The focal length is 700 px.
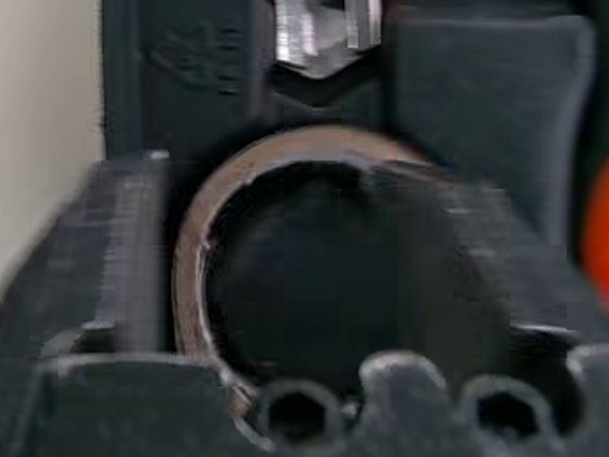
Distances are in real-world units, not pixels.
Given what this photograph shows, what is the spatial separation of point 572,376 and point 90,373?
43 millimetres

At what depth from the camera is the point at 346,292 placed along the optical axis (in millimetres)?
119

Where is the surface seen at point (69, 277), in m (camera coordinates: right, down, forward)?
(-0.023, 0.005, 0.069)

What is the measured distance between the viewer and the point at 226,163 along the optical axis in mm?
114

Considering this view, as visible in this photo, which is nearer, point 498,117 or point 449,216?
point 449,216

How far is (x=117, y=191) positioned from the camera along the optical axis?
9.5 cm

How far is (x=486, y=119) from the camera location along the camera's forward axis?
0.120 meters

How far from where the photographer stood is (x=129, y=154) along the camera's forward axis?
0.361ft

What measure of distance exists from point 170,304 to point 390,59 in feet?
0.186

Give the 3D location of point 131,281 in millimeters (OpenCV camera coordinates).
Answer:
(-17, 5, 69)

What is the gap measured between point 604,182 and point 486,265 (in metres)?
0.057

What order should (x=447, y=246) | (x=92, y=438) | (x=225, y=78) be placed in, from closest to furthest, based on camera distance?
1. (x=92, y=438)
2. (x=447, y=246)
3. (x=225, y=78)

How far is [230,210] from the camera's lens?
11.6 centimetres

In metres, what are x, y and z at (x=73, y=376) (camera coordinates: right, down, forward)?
(-0.020, 0.013, 0.061)

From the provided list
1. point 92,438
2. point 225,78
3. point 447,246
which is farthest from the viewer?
point 225,78

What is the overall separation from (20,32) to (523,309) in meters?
0.112

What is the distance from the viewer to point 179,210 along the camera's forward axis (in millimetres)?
115

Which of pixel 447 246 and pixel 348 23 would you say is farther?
pixel 348 23

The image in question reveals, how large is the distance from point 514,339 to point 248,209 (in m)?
0.058

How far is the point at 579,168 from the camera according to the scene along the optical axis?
12.5cm

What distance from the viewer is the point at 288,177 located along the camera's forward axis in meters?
0.118

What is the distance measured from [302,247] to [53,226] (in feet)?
0.159
